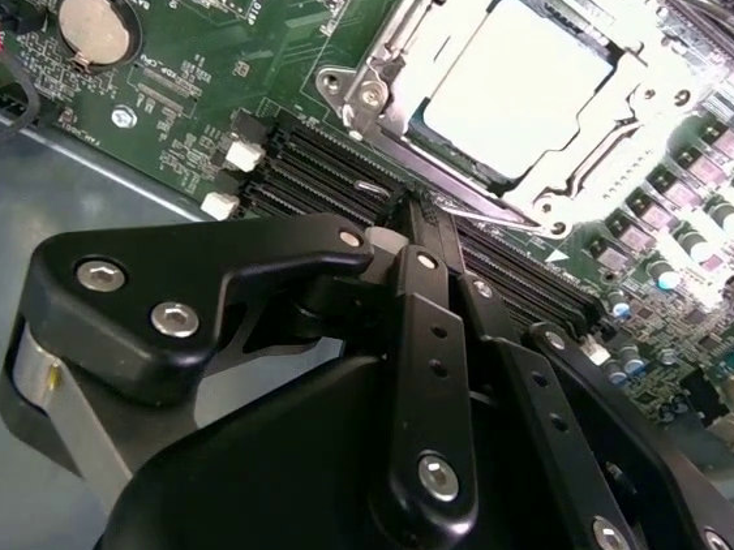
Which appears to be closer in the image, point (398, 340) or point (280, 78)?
point (398, 340)

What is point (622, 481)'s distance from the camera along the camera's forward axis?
94 millimetres

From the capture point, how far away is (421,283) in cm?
11.0

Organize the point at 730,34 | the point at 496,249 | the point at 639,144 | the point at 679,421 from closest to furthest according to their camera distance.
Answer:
the point at 730,34 < the point at 639,144 < the point at 496,249 < the point at 679,421

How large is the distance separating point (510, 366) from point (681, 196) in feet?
0.39

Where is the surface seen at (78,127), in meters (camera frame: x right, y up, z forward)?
(-0.098, 0.050, 0.175)

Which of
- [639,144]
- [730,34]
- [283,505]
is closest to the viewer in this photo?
[283,505]

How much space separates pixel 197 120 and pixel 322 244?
0.302 ft

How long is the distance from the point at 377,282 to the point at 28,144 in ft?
0.43

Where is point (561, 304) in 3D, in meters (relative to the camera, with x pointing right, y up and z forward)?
(0.077, -0.012, 0.203)

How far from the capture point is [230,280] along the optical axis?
0.09 m

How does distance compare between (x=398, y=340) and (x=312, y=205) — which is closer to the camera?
(x=398, y=340)

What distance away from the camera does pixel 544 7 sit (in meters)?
0.14

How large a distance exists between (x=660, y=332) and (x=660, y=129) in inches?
3.61

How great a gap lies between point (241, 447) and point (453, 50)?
127 mm

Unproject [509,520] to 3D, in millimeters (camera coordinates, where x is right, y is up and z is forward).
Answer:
(20, -34, 71)

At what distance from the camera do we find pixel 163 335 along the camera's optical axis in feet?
0.23

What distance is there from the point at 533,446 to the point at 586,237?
130 millimetres

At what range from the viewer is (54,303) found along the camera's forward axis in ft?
0.23

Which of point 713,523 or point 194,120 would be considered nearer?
point 713,523

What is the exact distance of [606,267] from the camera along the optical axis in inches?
7.69

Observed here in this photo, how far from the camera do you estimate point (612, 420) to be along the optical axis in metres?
0.10

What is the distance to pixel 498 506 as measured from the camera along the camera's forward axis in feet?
0.24
